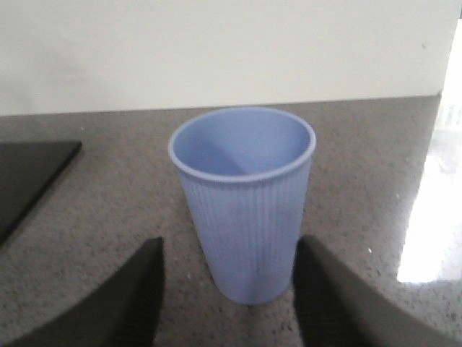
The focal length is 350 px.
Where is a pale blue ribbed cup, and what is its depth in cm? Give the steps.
Pixel: (241, 159)
Endpoints: (229, 109), (290, 280)
Span in the image = sqrt((290 - 229)^2 + (280 - 109)^2) = 182 px
Actual span: about 12.2 cm
Depth = focal length * actual span / span in the image = 350 * 12.2 / 182 = 23.5 cm
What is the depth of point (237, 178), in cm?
16.9
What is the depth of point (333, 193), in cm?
32.7
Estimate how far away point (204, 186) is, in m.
0.176
